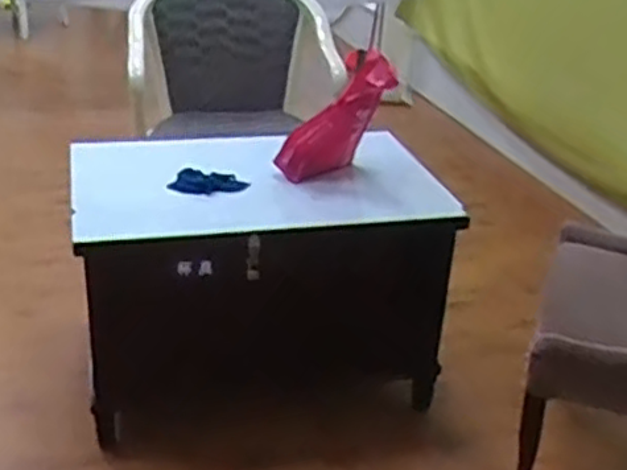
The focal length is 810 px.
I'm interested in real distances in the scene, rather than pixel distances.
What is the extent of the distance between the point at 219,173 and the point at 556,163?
4.043ft

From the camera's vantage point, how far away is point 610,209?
7.867 feet

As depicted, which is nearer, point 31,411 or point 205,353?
point 205,353

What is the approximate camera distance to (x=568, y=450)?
65.51 inches

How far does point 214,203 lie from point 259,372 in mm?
374

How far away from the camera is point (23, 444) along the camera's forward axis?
1.933 meters

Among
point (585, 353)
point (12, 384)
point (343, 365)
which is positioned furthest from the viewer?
point (12, 384)

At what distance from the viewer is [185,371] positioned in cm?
170.0

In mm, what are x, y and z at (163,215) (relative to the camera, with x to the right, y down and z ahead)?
(-322, -41, 1738)

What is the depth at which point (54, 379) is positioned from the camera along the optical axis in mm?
2002

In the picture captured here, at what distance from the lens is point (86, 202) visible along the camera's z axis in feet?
5.604

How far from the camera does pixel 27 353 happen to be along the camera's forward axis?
1.992 metres

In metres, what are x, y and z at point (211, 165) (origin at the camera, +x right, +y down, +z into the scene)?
(-0.220, -0.150, 1.757)

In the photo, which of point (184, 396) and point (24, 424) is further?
point (24, 424)

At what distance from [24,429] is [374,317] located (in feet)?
2.979

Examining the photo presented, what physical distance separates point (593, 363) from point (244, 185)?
2.587 ft

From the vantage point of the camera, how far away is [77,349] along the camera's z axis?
79.90 inches

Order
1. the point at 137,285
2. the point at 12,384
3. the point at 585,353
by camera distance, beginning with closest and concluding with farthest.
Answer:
1. the point at 585,353
2. the point at 137,285
3. the point at 12,384

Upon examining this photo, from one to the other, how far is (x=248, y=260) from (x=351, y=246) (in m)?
0.203

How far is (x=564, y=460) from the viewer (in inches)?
66.35

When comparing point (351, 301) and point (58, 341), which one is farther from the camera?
point (58, 341)

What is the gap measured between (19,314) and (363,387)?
87.2cm

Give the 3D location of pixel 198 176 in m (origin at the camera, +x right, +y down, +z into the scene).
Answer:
(-0.249, -0.127, 1.761)
